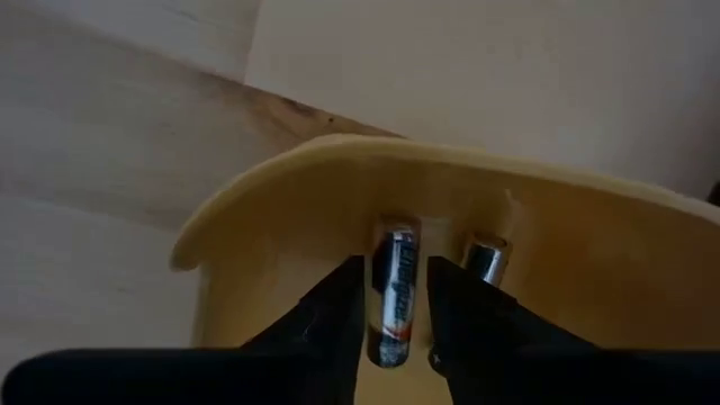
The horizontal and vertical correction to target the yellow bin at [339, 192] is 1.7cm to the left and 2.2cm up.
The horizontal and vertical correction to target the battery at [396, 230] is 0.2cm to the left and 1.5cm up.
